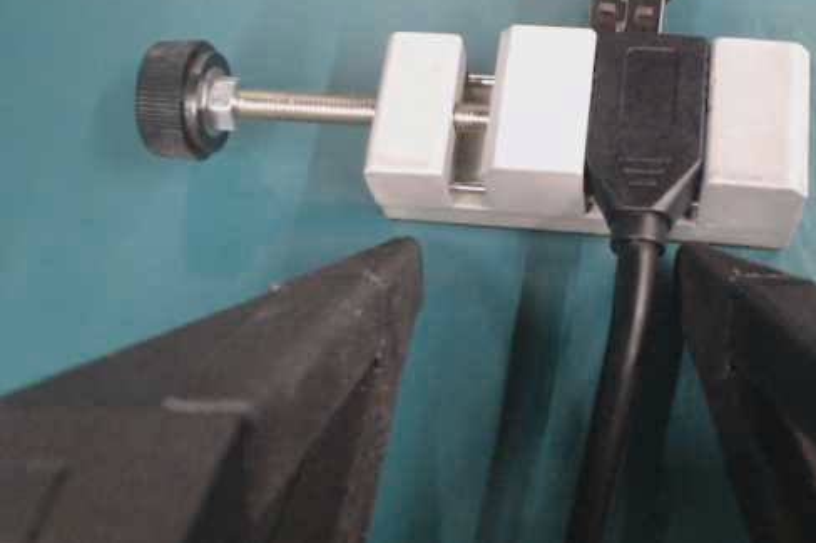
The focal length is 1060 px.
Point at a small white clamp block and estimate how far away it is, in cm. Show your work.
Position in the image: (410, 144)
Opposite edges: (406, 206), (424, 33)
Span in the image = √((424 - 406)² + (206 - 33)²) = 174 px
Actual span ≈ 2.8 cm
Depth = focal length · actual span / span in the image = 1060 · 2.8 / 174 = 17.1 cm
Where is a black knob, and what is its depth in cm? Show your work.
Position in the image: (176, 69)
Opposite edges: (179, 158), (185, 40)
Span in the image = √((185 - 179)² + (158 - 40)²) = 118 px
Actual span ≈ 1.9 cm
Depth = focal length · actual span / span in the image = 1060 · 1.9 / 118 = 17.1 cm
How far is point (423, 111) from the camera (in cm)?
16.6
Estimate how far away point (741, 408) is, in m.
0.137
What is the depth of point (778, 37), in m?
0.193
